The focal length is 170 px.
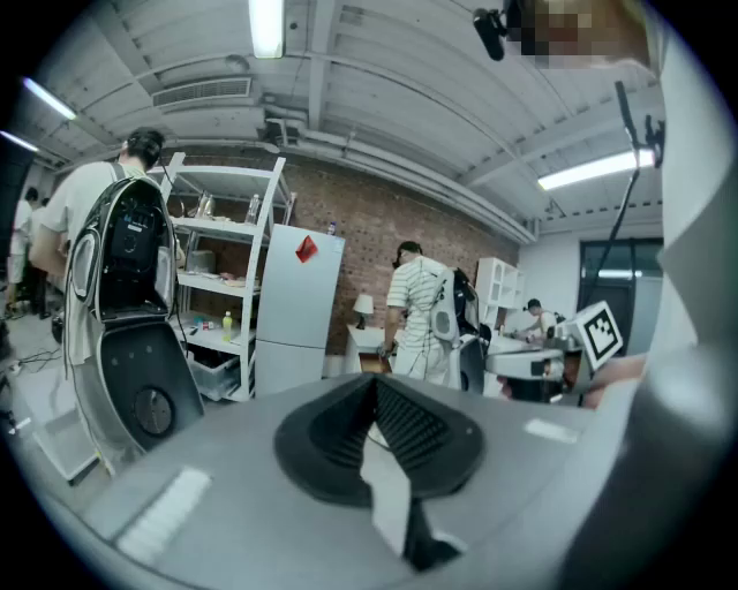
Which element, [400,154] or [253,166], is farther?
[400,154]

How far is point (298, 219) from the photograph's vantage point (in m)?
1.740

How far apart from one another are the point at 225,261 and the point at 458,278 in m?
2.131

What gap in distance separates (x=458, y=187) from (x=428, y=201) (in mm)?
485

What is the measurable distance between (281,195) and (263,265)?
0.742m

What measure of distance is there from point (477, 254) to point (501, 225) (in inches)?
27.26

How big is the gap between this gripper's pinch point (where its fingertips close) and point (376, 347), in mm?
1413

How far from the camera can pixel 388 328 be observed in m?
1.124

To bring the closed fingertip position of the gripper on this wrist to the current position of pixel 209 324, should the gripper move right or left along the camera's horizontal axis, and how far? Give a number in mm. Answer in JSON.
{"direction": "left", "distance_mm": 1346}

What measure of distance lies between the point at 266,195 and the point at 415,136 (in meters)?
1.735

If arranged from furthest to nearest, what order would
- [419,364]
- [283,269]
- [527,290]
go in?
[527,290] → [283,269] → [419,364]

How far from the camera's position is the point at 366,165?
1714 mm

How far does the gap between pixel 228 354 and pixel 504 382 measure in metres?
1.662

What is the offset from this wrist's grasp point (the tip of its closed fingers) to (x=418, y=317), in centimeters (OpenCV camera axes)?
(28.5, 12.1, 92.6)

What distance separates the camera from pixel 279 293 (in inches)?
45.71

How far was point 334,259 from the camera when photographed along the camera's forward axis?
49.66 inches

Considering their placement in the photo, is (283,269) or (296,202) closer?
(283,269)

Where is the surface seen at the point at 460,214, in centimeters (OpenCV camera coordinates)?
(141.8, -116.5, 243.2)

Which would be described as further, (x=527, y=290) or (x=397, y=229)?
(x=527, y=290)

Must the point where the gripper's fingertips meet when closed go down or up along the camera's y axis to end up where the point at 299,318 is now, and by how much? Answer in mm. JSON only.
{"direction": "down", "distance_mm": 164}

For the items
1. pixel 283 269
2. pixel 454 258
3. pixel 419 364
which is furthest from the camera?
pixel 454 258

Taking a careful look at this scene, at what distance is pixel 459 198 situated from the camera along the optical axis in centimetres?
201.3

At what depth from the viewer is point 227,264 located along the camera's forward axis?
1533 mm

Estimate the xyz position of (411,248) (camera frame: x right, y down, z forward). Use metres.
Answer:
(0.316, -0.315, 1.304)

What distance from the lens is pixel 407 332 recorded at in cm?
108.0

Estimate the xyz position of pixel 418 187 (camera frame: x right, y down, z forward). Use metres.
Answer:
(0.599, -1.278, 1.961)

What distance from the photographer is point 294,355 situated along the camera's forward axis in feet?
4.000
